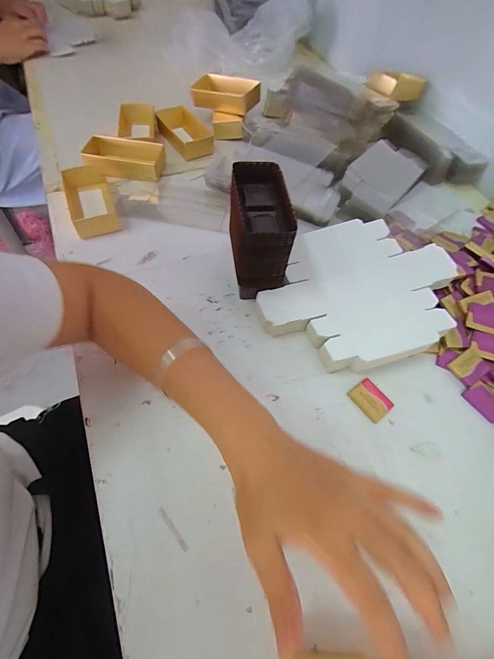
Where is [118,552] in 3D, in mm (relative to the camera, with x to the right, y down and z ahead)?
(-105, 182, 262)

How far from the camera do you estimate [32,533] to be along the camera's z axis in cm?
32.3

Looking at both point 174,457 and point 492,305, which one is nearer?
point 174,457

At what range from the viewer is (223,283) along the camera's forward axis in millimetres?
415

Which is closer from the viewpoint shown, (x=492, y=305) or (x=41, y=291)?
(x=41, y=291)

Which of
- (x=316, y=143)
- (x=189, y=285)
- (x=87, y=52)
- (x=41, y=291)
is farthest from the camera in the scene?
(x=87, y=52)

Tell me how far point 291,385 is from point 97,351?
217 mm

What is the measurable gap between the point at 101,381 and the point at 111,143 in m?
0.418

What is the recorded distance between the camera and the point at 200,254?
444 mm

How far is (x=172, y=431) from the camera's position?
313mm

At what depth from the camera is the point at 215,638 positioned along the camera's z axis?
0.237m

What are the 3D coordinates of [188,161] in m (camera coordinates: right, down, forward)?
(-0.104, -0.296, 0.566)

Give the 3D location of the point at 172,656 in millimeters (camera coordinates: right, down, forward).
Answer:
(-53, 235, 231)

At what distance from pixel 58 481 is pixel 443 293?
551 mm

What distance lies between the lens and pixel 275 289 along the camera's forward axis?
1.284 feet

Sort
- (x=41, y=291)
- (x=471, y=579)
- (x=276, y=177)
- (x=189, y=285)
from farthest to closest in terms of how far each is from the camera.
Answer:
(x=189, y=285), (x=276, y=177), (x=471, y=579), (x=41, y=291)

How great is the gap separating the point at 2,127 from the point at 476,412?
113.6 cm

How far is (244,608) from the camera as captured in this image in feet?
0.812

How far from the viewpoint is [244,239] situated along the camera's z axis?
31.8 centimetres

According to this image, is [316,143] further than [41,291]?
Yes

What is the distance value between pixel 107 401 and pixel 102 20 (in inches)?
45.35

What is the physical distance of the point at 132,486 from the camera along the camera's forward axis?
287 mm

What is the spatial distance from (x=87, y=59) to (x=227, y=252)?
0.676 meters
